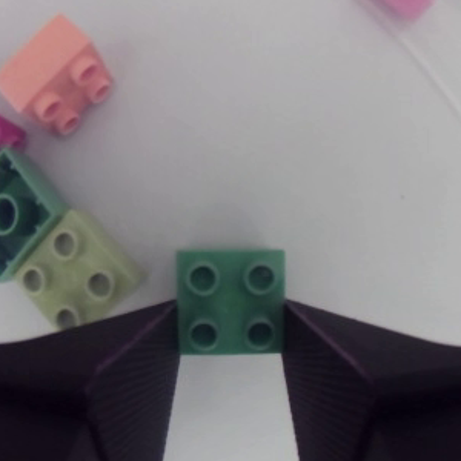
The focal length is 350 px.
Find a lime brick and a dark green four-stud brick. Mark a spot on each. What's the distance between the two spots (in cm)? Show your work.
Lime brick: at (77, 272), depth ≈ 9.6 cm
Dark green four-stud brick: at (231, 300), depth ≈ 9.8 cm
Offset across the image ≈ 4.6 cm
Depth offset = 9.8 - 9.6 = 0.2 cm
Total distance = sqrt(offset across the image^2 + depth offset^2) = sqrt(4.6^2 + 0.2^2) = 4.6 cm
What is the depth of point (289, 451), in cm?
11.7
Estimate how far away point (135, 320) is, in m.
0.07
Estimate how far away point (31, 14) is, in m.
0.12
